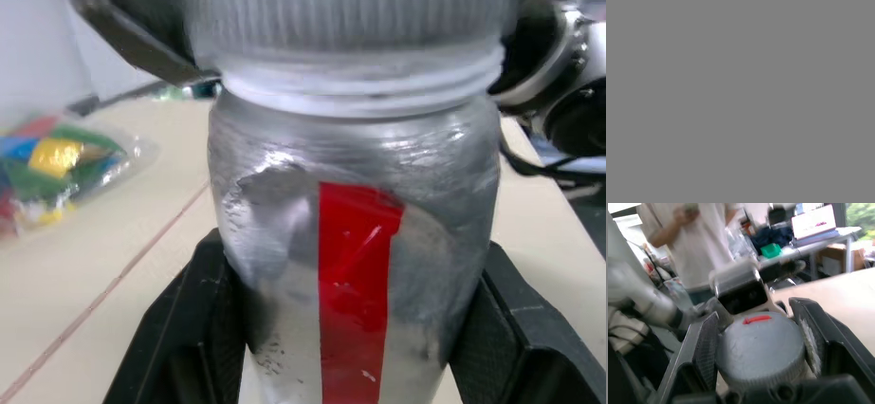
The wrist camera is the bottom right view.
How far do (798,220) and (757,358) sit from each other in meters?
1.424

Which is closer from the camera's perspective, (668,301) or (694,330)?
(694,330)

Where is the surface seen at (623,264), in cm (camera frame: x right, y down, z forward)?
(-18.5, -6.0, 25.6)

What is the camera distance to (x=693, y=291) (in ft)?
3.596

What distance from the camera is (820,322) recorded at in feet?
0.219

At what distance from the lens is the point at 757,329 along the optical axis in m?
0.096

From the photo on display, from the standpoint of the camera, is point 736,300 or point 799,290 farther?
point 799,290

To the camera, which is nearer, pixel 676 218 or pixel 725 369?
pixel 725 369

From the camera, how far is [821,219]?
1.160 meters

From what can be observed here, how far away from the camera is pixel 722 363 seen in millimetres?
80

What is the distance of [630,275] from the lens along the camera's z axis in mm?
261

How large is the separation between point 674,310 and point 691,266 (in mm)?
764

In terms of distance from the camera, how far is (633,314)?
28.1 cm

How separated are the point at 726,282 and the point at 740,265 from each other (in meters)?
0.025

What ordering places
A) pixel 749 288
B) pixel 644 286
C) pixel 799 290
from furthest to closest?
pixel 799 290 > pixel 644 286 > pixel 749 288

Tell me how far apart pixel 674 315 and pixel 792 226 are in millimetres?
1276

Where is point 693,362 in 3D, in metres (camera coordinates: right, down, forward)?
(-0.018, 0.023, 0.063)

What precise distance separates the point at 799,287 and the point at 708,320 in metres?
0.570

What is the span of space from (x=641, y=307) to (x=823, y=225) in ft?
4.244

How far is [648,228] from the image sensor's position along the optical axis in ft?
3.126

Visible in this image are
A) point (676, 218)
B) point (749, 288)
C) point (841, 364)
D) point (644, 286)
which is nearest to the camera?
point (841, 364)

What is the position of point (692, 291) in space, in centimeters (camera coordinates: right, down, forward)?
(-31.5, -7.4, 110.0)

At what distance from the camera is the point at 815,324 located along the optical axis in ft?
0.219
